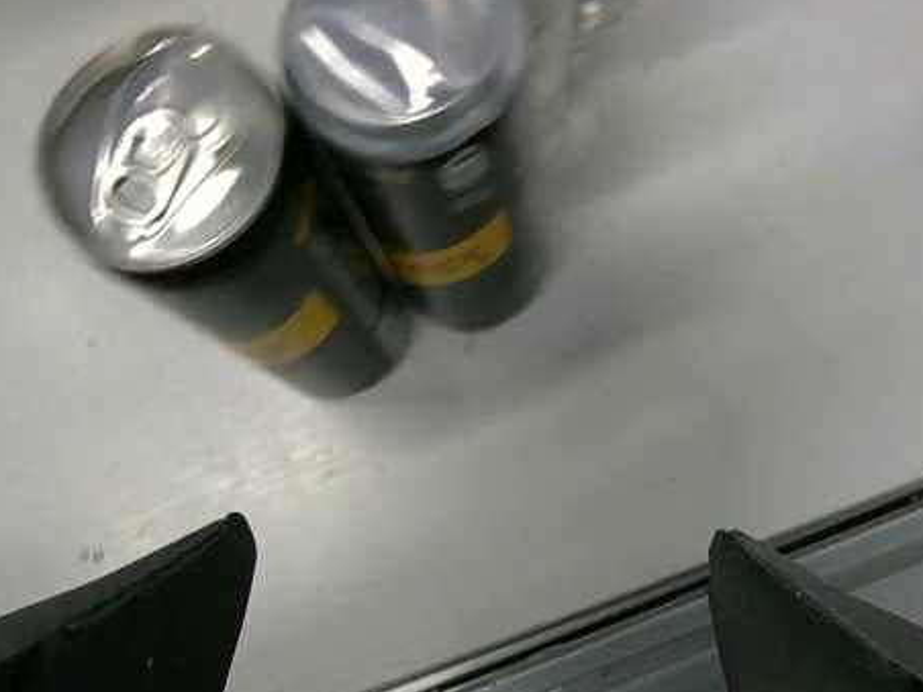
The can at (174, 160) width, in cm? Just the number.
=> 4.7
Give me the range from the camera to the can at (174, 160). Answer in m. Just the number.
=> 0.166
